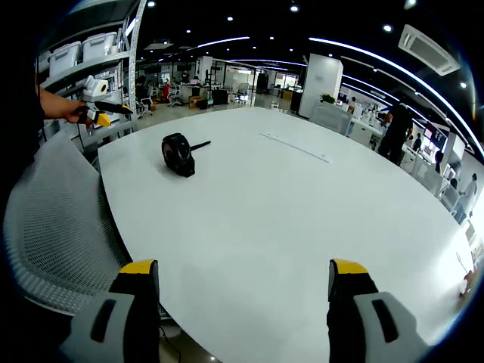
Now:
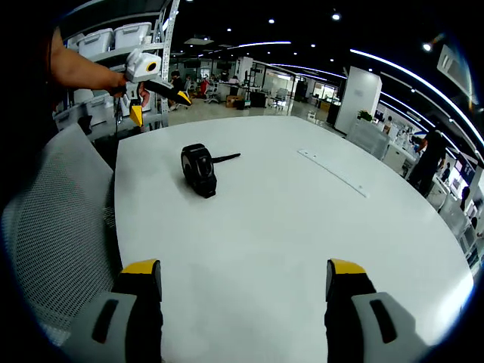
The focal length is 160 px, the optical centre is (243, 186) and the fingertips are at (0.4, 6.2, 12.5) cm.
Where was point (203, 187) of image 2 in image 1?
[184, 167]
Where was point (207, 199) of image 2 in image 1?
[188, 177]
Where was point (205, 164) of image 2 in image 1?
[184, 147]
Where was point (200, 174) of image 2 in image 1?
[180, 156]
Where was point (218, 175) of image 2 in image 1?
[195, 158]
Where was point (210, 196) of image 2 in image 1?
[190, 175]
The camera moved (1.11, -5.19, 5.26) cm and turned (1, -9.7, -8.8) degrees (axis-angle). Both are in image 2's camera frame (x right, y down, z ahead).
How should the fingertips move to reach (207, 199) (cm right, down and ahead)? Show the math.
Match in image 1: (188, 177)
Lens distortion: small
With the camera's turn undone = (188, 177) rotated by (-1, 9.7, 8.8) degrees = (219, 174)
Parallax in y = 174 − 199 = -25 px
Pixels from centre = 174 − 186 = -12 px
Depth = (focal length × move down − pixels from centre × move ahead) / parallax = (160 × (-5.19) − (-12) × 5.26) / (-25) = (-830.4 − (-63.12)) / (-25) = -767.28 / (-25) = 30.7 cm
Right of the camera = (x − centre x) × depth / focal length = (207 − 243) × 30.7 / 160 = -6.9 cm
Down from the camera = (y − centre y) × depth / focal length = (199 − 186) × 30.7 / 160 = 2.5 cm
Offset = (right, down, depth) − fingertips = (-6.9, 2.5, 30.7) − (0.4, 6.2, 12.5) = (-7.3, -3.7, 18.2) cm
Between the fingers? no
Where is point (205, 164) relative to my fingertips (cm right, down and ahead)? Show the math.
Match in image 1: (184, 147)
Lens distortion: too large to triangulate
Depth by eye ≈ 28.2 cm
Right of the camera ≈ -6.9 cm
Down from the camera ≈ -4.1 cm
Offset = (right, down, depth) − fingertips = (-6.9, -4.1, 28.2) − (0.4, 6.2, 12.5) = (-7.3, -10.3, 15.7) cm
Between the fingers? no
